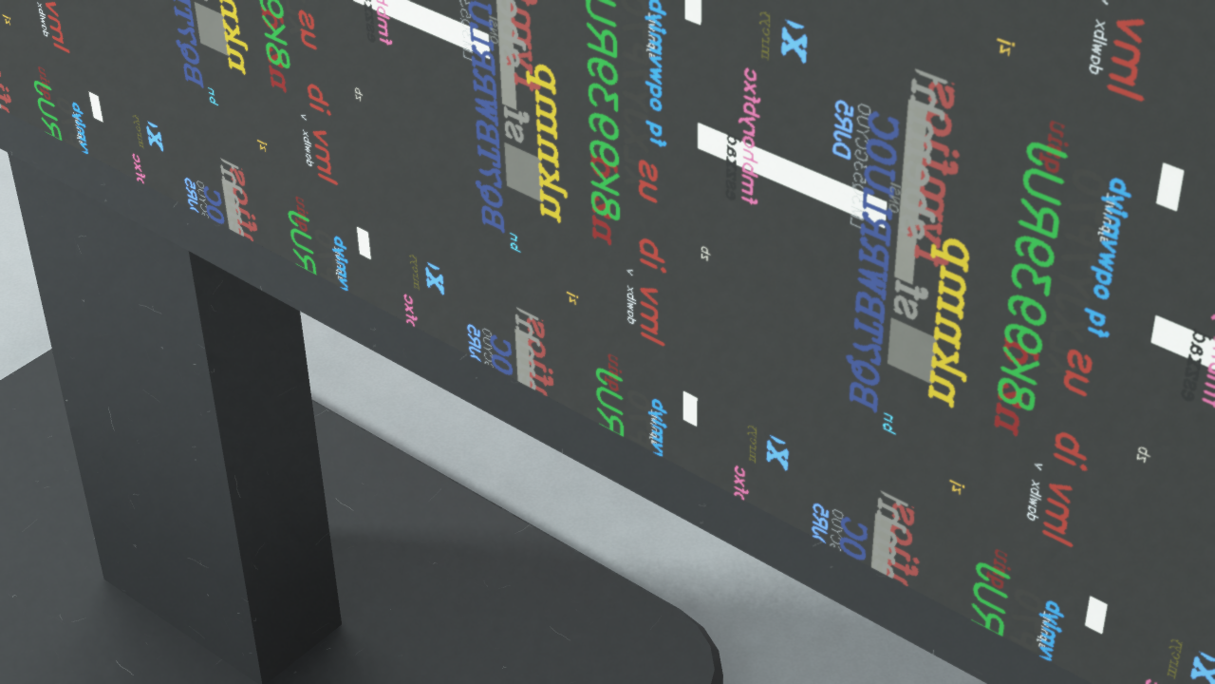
Which is closer: the surface at x=318, y=390, the surface at x=1105, y=128? Answer: The surface at x=1105, y=128 is nearer the lens.
Determine whether the surface at x=1034, y=459 is positioned farther from the camera than the surface at x=288, y=335. Answer: No.
How far back from the lens is the surface at x=324, y=435? Give it in cm. Answer: Somewhere near 55.3 centimeters.
How far is the surface at x=1034, y=459 to the surface at x=768, y=574? Give it in cm. Answer: Estimated: 25.2 centimeters.
Please estimate how far the surface at x=324, y=435 lies from the surface at x=318, y=390. Give it in cm. Answer: Looks like 3.2 centimeters.
Straight-line distance, the surface at x=1105, y=128 to the surface at x=178, y=663? Give it in cm. Answer: About 30.8 centimeters.
From this vantage point, how far off is the surface at x=768, y=574? Give it in cm. Answer: I'd say 52.4 centimeters.
